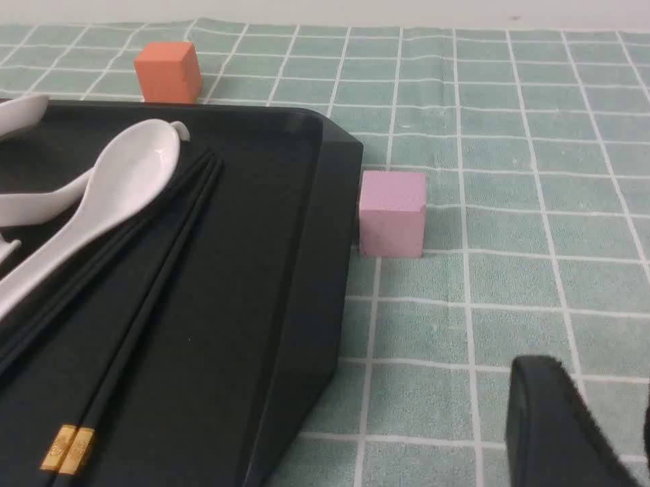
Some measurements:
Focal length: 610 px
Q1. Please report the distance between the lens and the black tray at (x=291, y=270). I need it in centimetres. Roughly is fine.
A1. 32cm

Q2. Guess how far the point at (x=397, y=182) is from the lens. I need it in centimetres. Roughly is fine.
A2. 34cm

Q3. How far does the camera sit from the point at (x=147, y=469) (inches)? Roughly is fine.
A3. 10in

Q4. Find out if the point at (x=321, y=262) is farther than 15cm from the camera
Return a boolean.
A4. true

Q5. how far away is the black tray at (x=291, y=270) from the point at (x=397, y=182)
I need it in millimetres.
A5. 78mm

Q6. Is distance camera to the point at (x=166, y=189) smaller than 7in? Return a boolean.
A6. false

